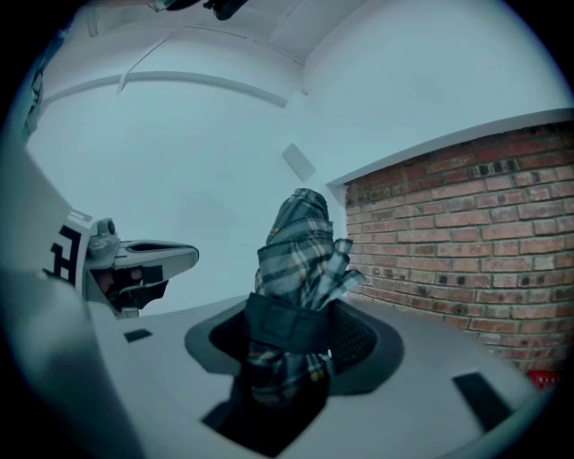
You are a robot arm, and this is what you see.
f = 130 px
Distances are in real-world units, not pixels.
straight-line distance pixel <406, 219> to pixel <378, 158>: 303 millimetres
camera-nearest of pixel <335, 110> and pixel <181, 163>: pixel <181, 163>
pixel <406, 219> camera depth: 506 millimetres
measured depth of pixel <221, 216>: 603 millimetres
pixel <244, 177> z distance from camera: 675 millimetres
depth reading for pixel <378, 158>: 483 millimetres
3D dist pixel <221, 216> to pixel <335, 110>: 904 millimetres
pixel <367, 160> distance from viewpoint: 532 millimetres
